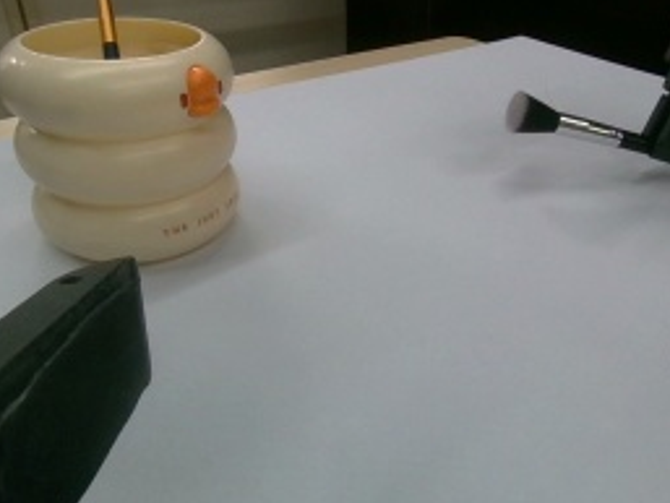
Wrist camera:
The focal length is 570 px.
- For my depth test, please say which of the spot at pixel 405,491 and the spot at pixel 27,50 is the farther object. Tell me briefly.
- the spot at pixel 27,50
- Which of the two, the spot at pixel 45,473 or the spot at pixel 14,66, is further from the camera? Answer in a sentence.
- The spot at pixel 14,66 is deeper.
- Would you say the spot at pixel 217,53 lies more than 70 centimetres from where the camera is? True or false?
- False.
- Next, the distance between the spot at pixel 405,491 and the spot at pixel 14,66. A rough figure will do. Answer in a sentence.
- The distance is about 23 centimetres.
